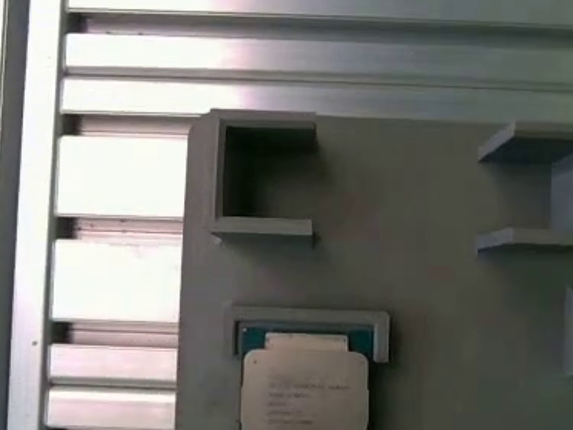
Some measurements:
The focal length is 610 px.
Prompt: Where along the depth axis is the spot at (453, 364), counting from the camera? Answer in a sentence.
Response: The camera sees the spot at (453, 364) at a depth of 0.218 metres.

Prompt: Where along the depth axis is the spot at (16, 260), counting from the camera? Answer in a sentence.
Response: The camera sees the spot at (16, 260) at a depth of 0.235 metres.

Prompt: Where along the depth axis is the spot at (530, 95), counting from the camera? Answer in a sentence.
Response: The camera sees the spot at (530, 95) at a depth of 0.234 metres.

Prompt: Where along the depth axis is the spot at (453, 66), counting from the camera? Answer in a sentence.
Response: The camera sees the spot at (453, 66) at a depth of 0.237 metres.

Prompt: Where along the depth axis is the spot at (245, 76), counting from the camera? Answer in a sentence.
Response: The camera sees the spot at (245, 76) at a depth of 0.239 metres.

